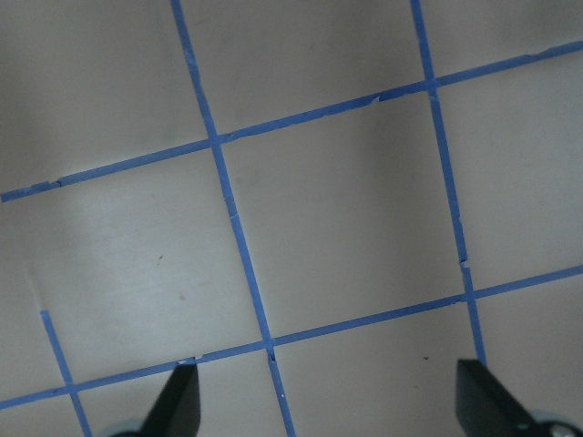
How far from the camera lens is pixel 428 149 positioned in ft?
1.506

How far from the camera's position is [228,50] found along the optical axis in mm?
445

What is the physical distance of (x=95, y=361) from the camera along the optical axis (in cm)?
50.4

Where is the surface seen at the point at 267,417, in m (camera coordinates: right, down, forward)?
(-0.032, 0.242, 0.514)

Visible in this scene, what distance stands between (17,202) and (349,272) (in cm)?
38.1

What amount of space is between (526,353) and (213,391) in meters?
0.372

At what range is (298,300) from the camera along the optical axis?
0.489 m

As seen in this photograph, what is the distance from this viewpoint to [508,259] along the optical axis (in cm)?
47.8

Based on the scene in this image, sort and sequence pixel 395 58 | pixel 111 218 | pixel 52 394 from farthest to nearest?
pixel 52 394
pixel 111 218
pixel 395 58

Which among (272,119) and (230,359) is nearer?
(272,119)

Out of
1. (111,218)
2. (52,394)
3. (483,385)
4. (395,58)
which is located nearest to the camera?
(483,385)

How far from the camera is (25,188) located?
0.471m

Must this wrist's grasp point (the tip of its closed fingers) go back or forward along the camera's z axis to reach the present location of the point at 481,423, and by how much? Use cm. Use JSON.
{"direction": "back", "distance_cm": 3.5}

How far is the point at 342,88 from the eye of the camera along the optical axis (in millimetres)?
450

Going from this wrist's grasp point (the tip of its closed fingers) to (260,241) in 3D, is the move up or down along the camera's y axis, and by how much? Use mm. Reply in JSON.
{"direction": "up", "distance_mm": 31}

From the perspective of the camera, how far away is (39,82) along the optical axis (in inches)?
17.79

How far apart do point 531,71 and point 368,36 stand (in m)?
0.176

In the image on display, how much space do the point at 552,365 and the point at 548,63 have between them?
343 mm

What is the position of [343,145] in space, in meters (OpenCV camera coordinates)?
(0.055, -0.080, 0.459)

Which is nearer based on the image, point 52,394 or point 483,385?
point 483,385

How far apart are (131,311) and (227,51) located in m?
0.312

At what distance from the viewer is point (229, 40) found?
1.454ft

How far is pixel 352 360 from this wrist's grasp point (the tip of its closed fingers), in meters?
0.362

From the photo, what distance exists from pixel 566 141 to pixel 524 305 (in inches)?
7.40

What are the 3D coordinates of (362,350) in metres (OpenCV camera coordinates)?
(0.081, 0.155, 0.498)

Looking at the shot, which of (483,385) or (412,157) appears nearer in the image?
(483,385)

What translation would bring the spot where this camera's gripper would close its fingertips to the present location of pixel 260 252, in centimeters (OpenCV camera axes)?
(-4.9, -1.9, 32.0)
